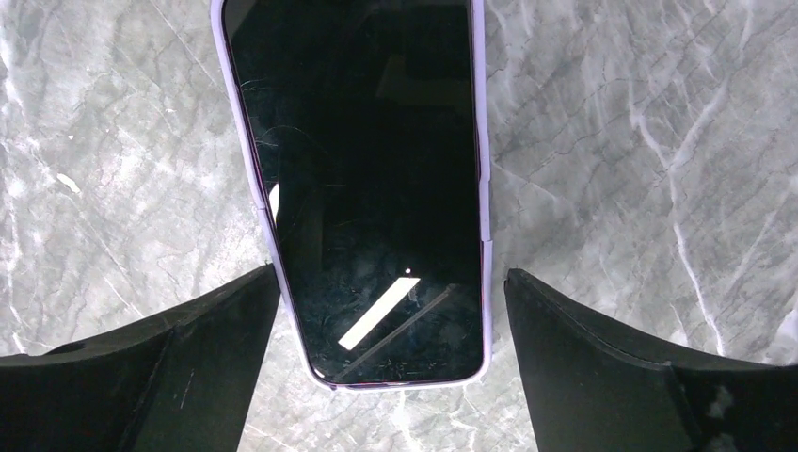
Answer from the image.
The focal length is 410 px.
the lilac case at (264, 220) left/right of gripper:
left
